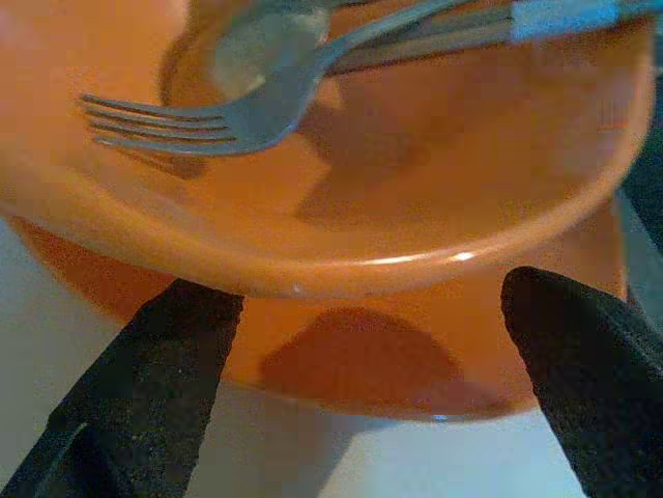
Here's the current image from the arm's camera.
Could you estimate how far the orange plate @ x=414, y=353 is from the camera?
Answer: 11.0 centimeters
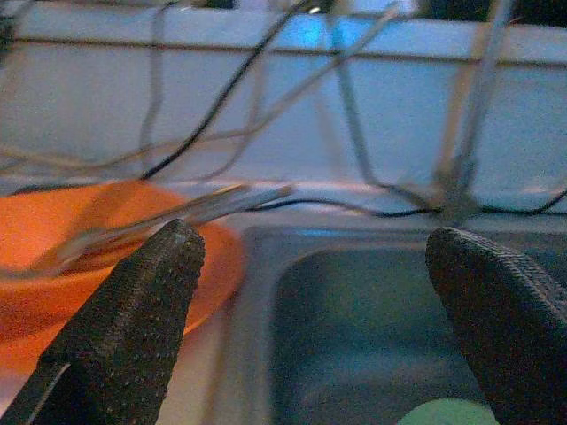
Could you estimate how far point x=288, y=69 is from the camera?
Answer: 40.5 centimeters
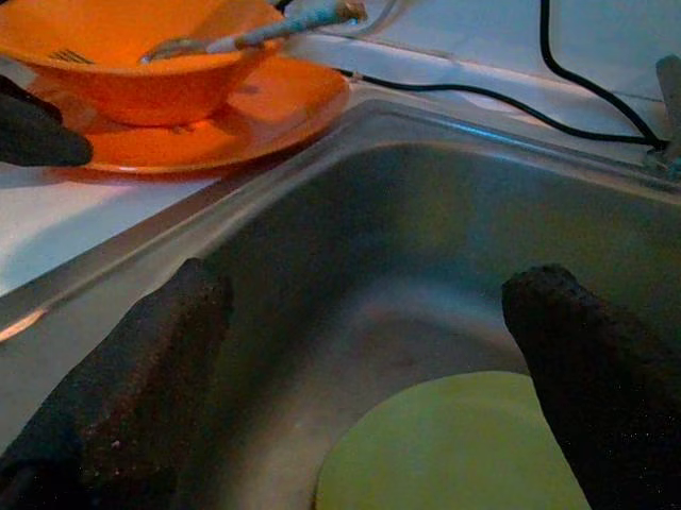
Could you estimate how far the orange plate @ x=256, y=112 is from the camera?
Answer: 32.5 centimeters
